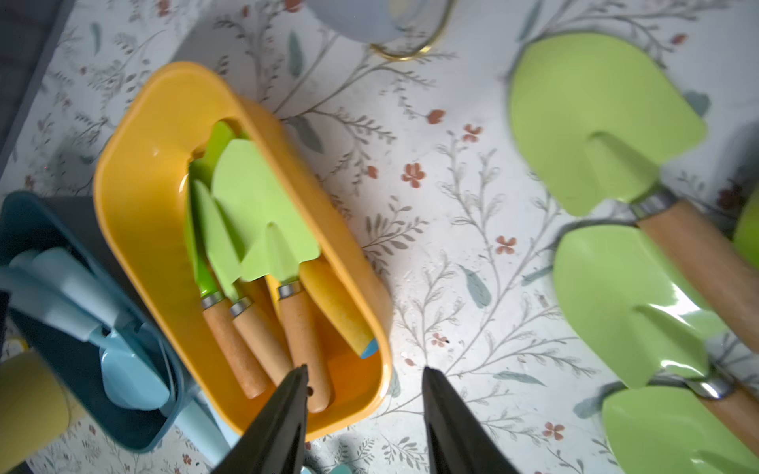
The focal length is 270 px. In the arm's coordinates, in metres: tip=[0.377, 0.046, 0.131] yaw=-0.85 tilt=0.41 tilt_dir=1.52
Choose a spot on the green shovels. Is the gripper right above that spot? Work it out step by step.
Green shovels: pixel (595, 119)
Going straight down, the gripper lands at: (416, 273)
Error right in the picture ≈ 0.103 m
Error up in the picture ≈ 0.101 m
Picture right, in the arm's axes = (cos(yaw), sin(yaw)) = (cos(-0.85), sin(-0.85)) = (0.660, -0.751)
Picture up, in the arm's axes = (-sin(yaw), cos(yaw)) = (0.751, 0.660)
Move = error right × picture right + error up × picture up = 0.103 × (0.660, -0.751) + 0.101 × (0.751, 0.660) = (0.144, -0.011) m
Target = tip + move = (0.377, 0.046) + (0.144, -0.011) = (0.521, 0.035) m
Distance to move = √(0.144² + (-0.011)²) = 0.144 m
Lined up (within 0.02 m)? 0.144 ≥ 0.02, so no
